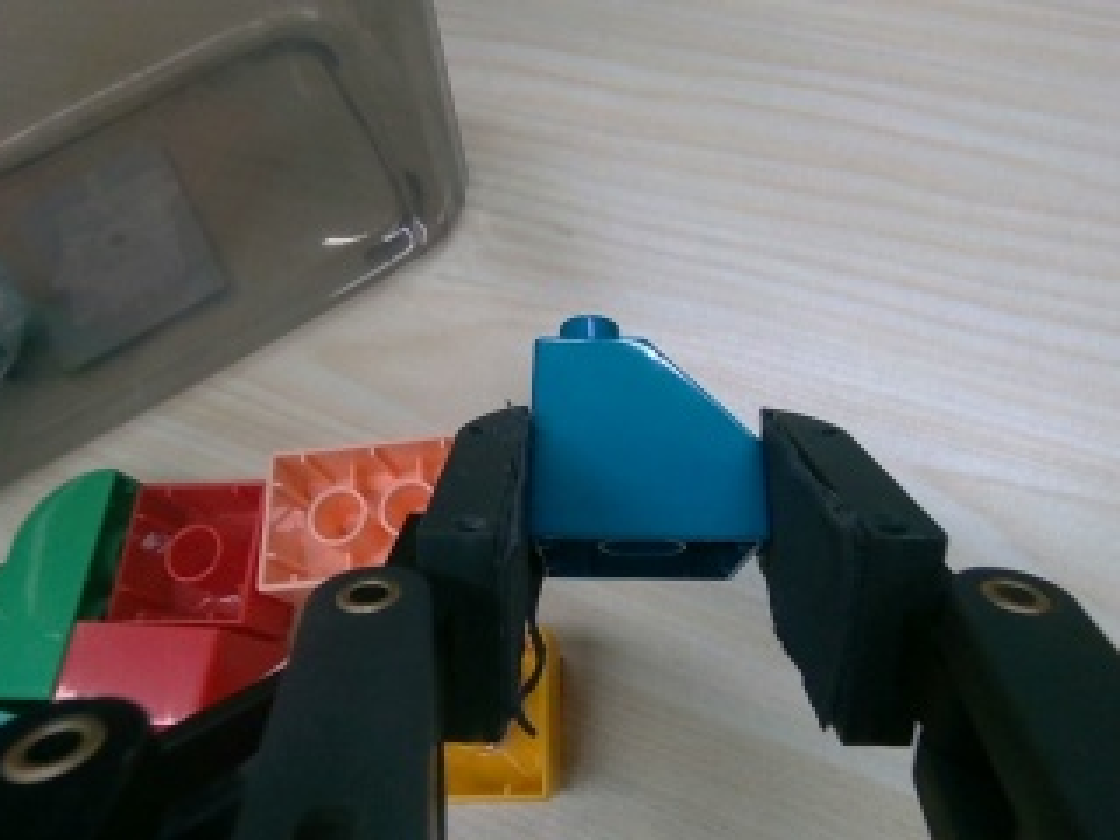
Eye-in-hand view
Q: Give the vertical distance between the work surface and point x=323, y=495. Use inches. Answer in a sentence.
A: Its height is 0.8 inches.
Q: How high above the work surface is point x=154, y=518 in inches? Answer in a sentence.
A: It's 0.7 inches up.
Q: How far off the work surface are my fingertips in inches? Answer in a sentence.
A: The drop is 2.7 inches.
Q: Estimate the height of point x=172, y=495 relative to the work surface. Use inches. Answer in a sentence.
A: It's 0.8 inches up.
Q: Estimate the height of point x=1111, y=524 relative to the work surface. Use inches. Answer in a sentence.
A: Its height is 0.0 inches.
